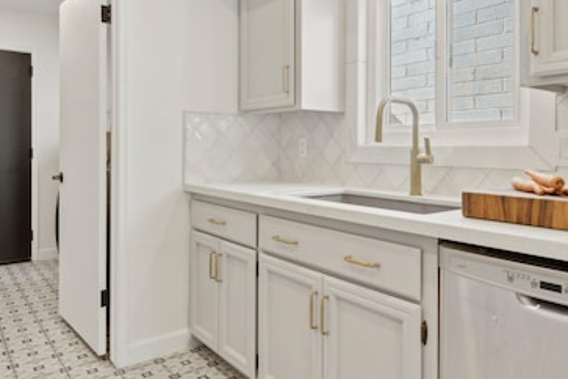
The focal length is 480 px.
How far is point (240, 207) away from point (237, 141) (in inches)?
27.8

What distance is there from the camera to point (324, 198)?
2.34 meters

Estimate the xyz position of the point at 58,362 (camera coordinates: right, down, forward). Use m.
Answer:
(-1.14, 0.87, 2.59)

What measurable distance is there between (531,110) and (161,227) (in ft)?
6.13

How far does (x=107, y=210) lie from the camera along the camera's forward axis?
256 centimetres

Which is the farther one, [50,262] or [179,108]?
[50,262]

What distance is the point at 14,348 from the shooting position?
2.75 metres

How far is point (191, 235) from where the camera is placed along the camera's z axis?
2.68 metres

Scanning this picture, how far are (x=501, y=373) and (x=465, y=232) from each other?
347 millimetres

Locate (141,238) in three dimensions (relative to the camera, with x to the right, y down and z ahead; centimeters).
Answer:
(-73, 25, 255)

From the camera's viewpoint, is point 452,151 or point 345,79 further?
point 345,79

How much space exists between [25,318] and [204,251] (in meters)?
1.48

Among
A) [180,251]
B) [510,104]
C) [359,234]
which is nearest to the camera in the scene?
[359,234]

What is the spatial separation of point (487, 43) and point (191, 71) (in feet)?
5.06

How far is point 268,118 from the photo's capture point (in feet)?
9.71

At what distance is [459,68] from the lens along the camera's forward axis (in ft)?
6.74

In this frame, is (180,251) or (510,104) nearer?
(510,104)

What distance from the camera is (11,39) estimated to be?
4.44 meters

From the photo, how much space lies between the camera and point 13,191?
15.1ft

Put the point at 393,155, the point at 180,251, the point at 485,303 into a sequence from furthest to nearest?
the point at 180,251 → the point at 393,155 → the point at 485,303

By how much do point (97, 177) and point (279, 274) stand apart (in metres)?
1.19

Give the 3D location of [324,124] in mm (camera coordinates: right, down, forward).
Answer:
(231, -369, 2652)

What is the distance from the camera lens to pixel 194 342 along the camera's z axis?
275 centimetres
